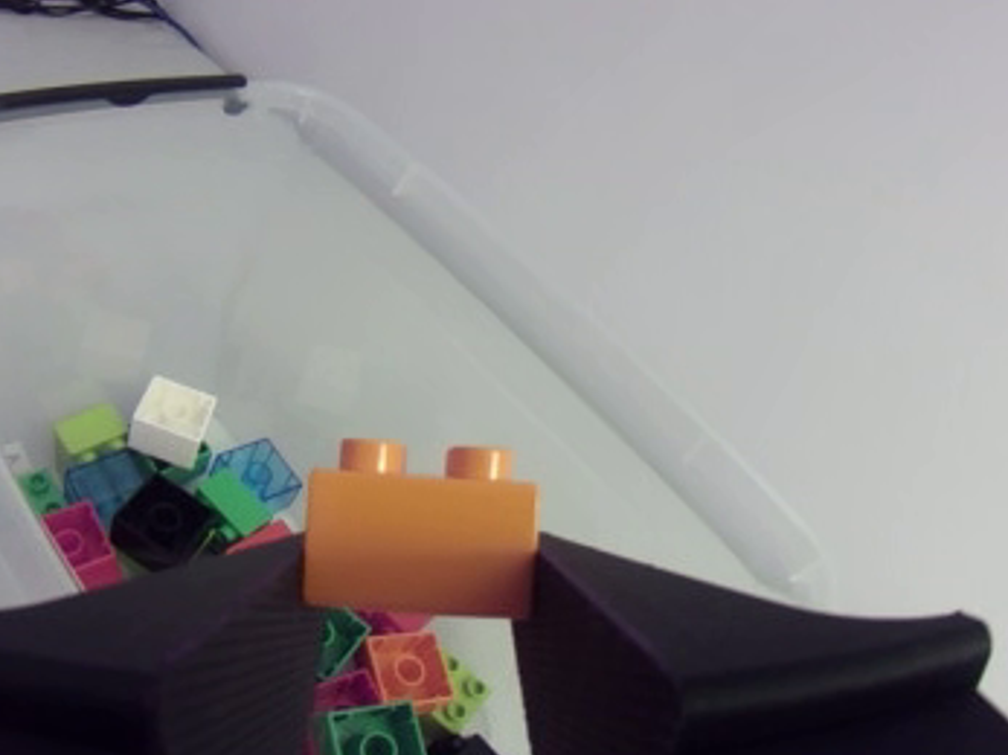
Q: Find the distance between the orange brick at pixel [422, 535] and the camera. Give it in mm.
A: 83 mm
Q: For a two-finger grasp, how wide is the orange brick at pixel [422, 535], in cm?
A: 1.8 cm
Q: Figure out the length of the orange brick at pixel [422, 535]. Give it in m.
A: 0.030 m
